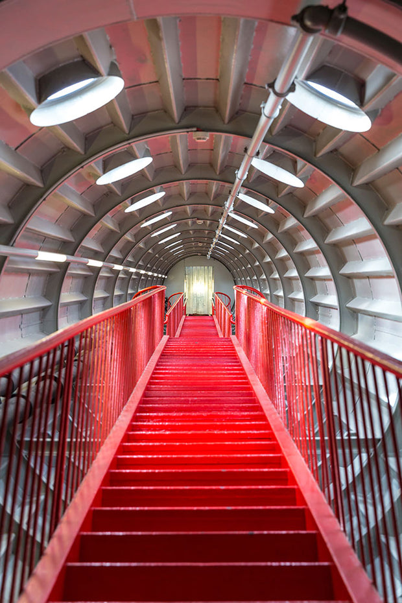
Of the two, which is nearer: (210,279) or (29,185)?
(29,185)

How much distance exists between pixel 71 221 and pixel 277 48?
5.91 metres

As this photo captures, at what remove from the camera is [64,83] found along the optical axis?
165 inches

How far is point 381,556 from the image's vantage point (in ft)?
5.51

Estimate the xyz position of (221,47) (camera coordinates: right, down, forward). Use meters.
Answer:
(0.24, -3.04, 4.30)

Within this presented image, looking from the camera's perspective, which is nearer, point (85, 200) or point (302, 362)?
point (302, 362)

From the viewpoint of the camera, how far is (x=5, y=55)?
9.29ft

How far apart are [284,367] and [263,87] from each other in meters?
3.92

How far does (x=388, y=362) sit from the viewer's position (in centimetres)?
166

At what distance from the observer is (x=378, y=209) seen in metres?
5.74

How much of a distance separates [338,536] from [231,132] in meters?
5.37

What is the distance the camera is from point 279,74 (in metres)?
3.45

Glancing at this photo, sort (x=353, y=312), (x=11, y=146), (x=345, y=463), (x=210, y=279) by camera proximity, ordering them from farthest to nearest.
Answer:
(x=210, y=279), (x=353, y=312), (x=11, y=146), (x=345, y=463)

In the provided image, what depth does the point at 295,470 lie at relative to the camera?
2.79 m

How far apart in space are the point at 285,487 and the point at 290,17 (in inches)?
140

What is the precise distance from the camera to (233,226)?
13.7m

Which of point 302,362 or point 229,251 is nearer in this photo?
point 302,362

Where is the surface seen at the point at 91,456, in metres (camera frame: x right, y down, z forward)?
(-0.91, 1.28, 2.96)

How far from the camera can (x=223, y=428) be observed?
383 cm

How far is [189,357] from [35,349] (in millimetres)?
5071

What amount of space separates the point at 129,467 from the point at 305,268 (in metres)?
9.16

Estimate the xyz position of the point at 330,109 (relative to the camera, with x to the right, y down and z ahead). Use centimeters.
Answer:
(163, -242, 452)

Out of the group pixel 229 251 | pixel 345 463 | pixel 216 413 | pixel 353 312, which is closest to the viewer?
pixel 345 463
